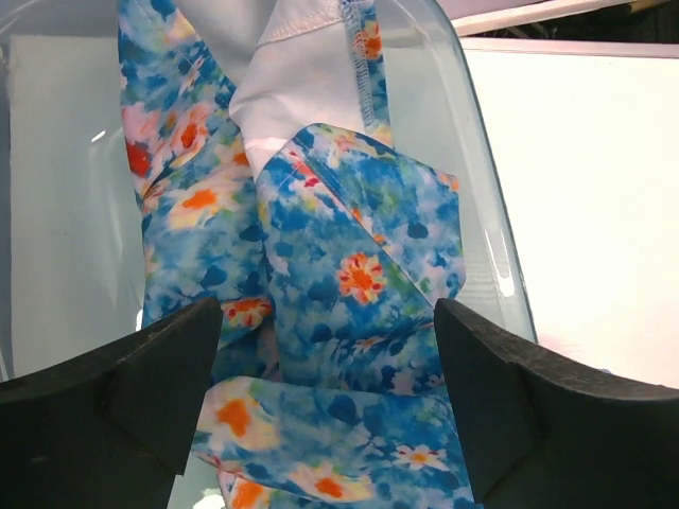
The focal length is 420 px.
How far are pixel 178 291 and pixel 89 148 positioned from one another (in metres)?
0.12

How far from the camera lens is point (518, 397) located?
81 millimetres

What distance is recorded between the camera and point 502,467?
0.294 feet

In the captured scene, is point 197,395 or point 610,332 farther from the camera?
point 610,332

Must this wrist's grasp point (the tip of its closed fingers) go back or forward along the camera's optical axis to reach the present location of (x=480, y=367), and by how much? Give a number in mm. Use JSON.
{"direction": "back", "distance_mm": 47}

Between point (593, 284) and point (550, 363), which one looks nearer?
point (550, 363)

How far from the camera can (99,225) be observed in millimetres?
258

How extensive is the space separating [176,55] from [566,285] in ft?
0.94

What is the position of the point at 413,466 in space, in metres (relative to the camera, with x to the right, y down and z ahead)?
(0.030, 0.088, 0.176)

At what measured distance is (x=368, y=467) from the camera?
0.18 metres

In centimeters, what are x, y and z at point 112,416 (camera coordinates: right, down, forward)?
(-4.6, 3.1, 8.2)

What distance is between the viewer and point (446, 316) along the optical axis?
13.5 centimetres

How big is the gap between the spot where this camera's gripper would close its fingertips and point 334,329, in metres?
0.06

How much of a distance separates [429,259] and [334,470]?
0.359ft

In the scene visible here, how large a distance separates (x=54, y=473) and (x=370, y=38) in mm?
206

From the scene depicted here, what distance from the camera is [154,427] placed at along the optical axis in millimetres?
99

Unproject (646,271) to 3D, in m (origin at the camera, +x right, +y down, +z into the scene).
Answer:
(0.224, 0.008, 0.302)

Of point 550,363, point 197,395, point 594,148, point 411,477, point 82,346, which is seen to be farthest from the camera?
point 594,148

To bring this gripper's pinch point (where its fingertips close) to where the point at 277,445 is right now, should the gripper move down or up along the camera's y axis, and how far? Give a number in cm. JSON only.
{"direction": "down", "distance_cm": 6.3}

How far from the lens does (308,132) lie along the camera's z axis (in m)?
0.20

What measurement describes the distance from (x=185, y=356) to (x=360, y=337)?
11.0 cm

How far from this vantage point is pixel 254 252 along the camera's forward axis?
0.741 feet

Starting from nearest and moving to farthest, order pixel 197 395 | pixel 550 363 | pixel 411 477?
pixel 550 363
pixel 197 395
pixel 411 477

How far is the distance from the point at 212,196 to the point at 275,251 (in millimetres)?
58

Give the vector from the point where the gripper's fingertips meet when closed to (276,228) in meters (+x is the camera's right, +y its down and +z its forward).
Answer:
(-0.025, -0.031, 0.046)

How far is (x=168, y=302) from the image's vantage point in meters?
0.21

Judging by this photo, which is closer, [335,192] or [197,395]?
[197,395]
